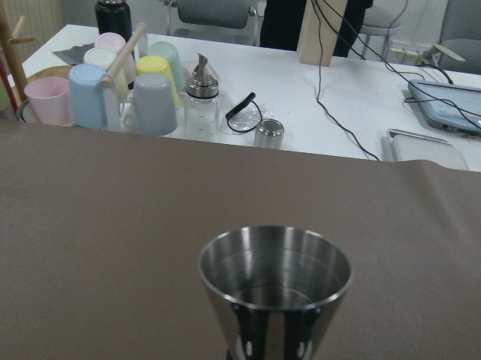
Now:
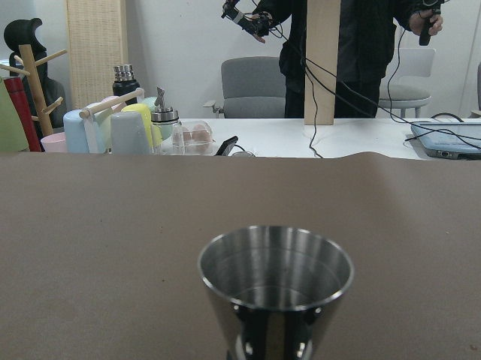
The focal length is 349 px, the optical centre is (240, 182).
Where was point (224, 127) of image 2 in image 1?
[216, 59]
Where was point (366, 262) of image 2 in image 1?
[478, 327]
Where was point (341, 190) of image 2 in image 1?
[418, 218]
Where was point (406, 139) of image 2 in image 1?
[405, 100]
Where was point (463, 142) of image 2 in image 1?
[463, 117]
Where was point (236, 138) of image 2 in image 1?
[253, 95]
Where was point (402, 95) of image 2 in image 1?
[377, 21]
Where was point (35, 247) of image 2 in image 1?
[154, 319]
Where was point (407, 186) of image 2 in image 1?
[470, 212]
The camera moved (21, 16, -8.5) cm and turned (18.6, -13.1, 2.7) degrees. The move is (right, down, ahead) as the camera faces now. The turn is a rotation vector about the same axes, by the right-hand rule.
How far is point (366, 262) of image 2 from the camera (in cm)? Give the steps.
In image 1: (478, 327)
Lens distortion: small
With the camera's turn undone = (478, 327) rotated by (-18.6, 13.1, -2.7) degrees = (728, 534)
Shift in x = 728 − 366 = 362 px
Pixels from centre = 728 − 240 = 488 px
Depth = (focal length × move right − pixels from centre × move ahead) / shift = (349 × 21 − 488 × (-8.5)) / 362 = (7329 − (-4148)) / 362 = 11477 / 362 = 31.7 cm
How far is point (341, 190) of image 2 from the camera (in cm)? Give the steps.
In image 1: (418, 218)
Lens distortion: small
With the camera's turn undone = (418, 218) rotated by (-18.6, 13.1, -2.7) degrees = (566, 346)
Shift in x = 566 − 341 = 225 px
Pixels from centre = 566 − 240 = 326 px
Depth = (focal length × move right − pixels from centre × move ahead) / shift = (349 × 21 − 326 × (-8.5)) / 225 = (7329 − (-2771)) / 225 = 10100 / 225 = 44.9 cm
